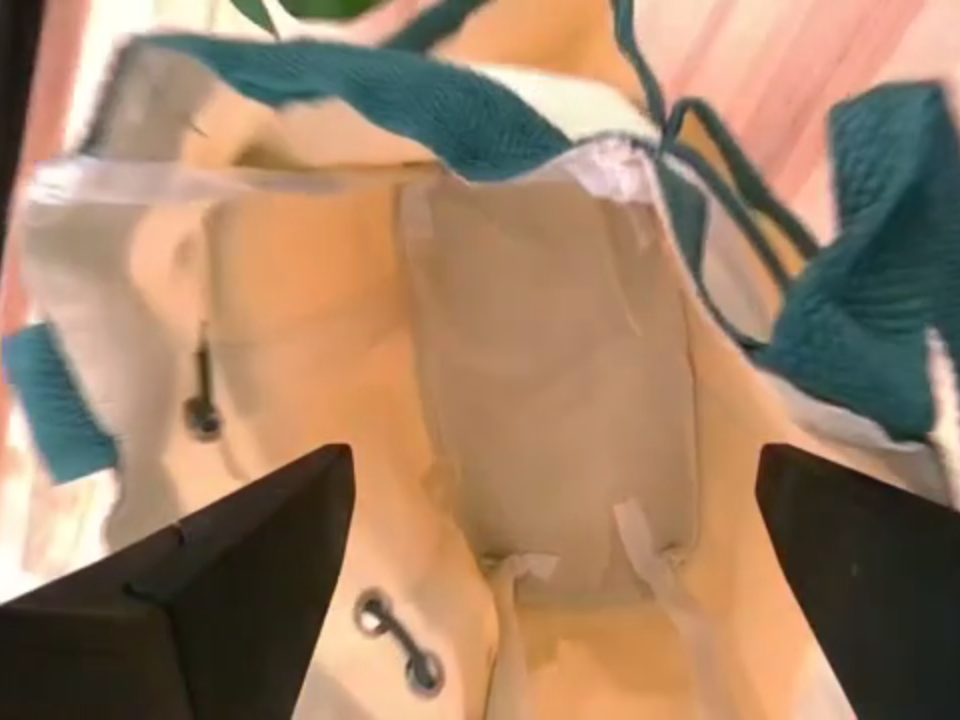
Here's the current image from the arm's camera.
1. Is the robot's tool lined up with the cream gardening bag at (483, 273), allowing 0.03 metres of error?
yes
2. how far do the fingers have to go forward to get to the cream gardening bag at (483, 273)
13.7 centimetres forward.
